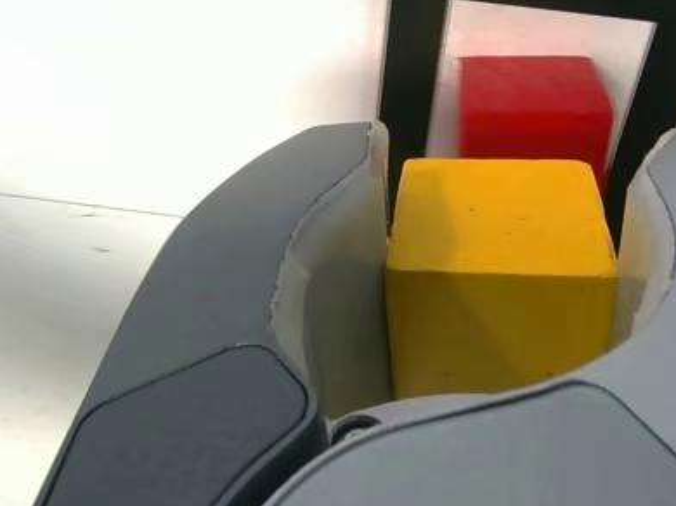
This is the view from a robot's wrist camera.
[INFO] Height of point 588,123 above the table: 3.8cm
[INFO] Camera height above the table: 20.0cm
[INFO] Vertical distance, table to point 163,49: 0.0cm
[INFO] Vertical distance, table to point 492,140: 3.8cm
